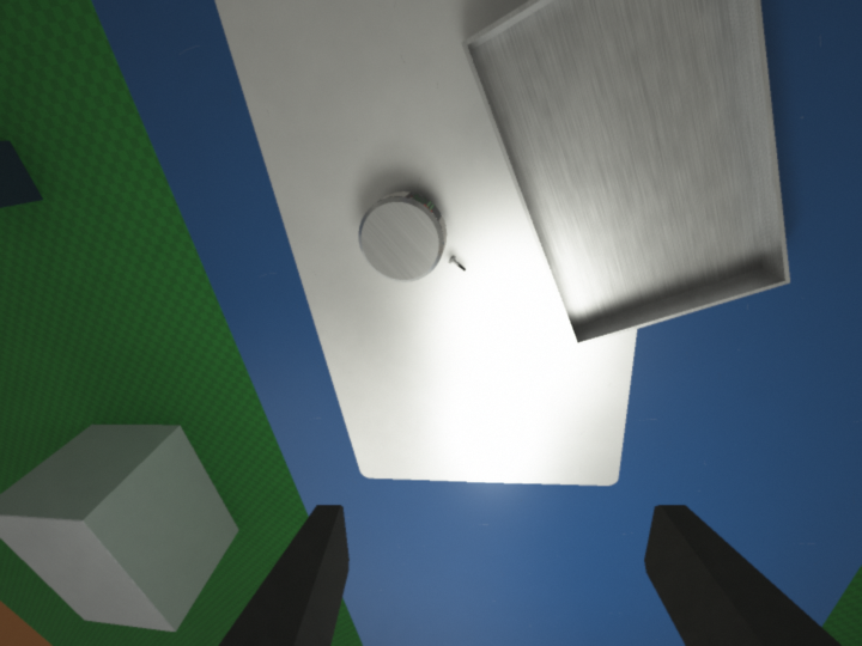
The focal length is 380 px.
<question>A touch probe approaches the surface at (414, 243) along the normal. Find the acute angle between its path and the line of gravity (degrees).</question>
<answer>Roughly 0°.</answer>
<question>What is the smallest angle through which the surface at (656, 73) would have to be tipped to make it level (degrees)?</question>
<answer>Roughly 0°.</answer>
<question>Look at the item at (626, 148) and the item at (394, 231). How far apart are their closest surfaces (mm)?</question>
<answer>Roughly 75 mm.</answer>
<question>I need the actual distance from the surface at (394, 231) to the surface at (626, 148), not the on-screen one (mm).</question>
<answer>Roughly 217 mm.</answer>
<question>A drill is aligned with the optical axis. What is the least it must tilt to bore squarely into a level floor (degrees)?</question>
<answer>Roughly 30°.</answer>
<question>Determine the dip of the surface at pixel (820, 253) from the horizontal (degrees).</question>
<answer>Roughly 0°.</answer>
